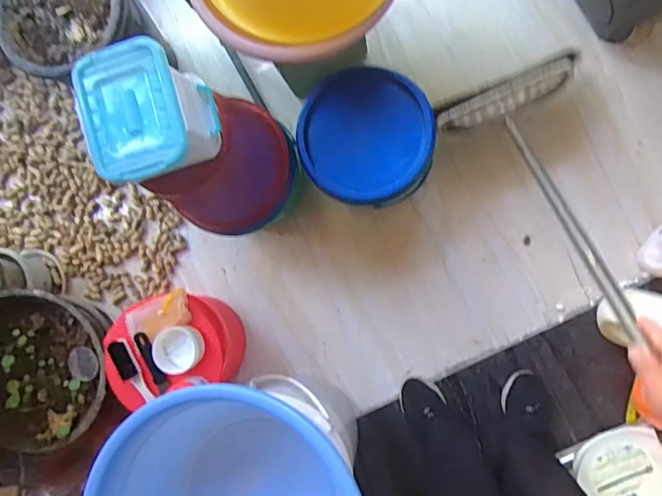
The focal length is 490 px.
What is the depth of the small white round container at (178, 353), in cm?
95.3
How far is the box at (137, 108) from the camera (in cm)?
67.2
